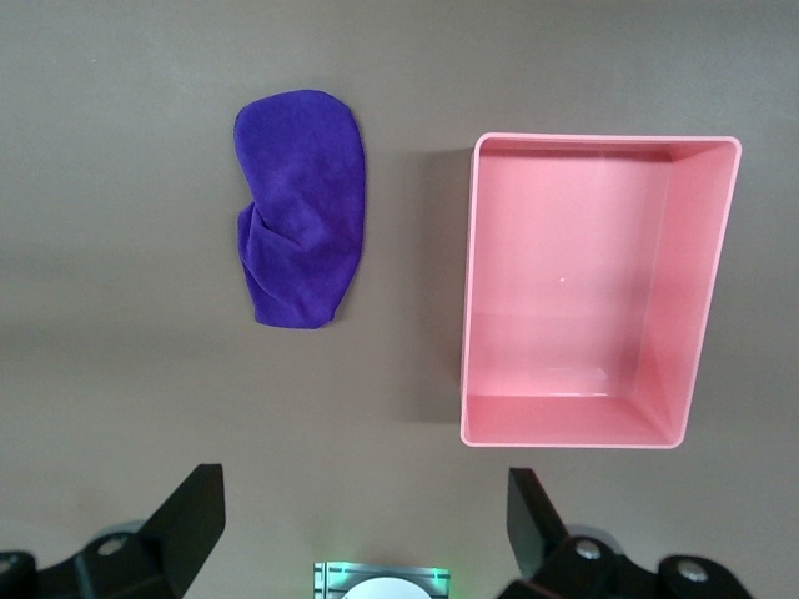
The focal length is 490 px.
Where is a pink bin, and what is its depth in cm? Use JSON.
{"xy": [597, 230], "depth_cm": 54.8}
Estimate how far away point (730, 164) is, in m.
0.44
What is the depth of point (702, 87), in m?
0.51
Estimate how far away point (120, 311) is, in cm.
58.9
